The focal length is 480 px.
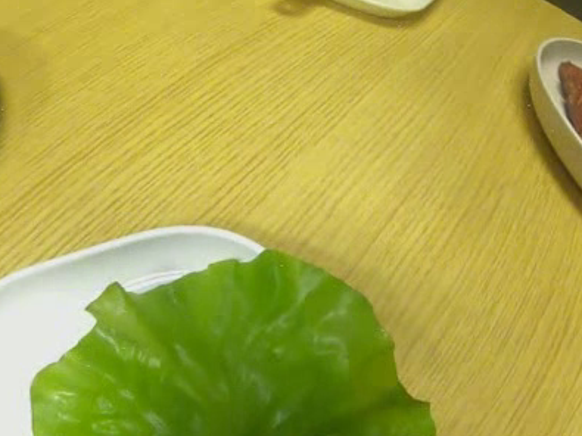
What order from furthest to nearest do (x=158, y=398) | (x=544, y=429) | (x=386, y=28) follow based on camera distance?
(x=386, y=28) > (x=544, y=429) > (x=158, y=398)

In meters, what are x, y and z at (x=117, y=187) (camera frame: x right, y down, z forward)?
(-0.074, -0.016, 0.198)

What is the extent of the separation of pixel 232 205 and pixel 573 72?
27.7 centimetres

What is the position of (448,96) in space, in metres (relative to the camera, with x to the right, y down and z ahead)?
(0.101, -0.088, 0.286)

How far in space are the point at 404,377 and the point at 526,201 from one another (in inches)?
5.43

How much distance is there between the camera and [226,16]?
11.79 inches

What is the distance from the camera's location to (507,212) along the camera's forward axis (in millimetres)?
235

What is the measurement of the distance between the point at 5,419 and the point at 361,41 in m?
0.314

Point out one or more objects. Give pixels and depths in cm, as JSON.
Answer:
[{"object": "leafy greens", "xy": [229, 360], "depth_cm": 14.2}]

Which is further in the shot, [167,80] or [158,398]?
[167,80]

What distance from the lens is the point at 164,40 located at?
27.2cm

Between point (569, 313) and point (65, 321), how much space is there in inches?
8.88

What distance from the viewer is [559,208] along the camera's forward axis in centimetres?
24.7

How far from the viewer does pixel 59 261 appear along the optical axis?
6.31 inches

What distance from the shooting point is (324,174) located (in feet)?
0.735

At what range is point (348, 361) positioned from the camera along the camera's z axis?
0.145 m

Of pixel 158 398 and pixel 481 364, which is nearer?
pixel 158 398

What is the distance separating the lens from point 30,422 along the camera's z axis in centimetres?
13.1
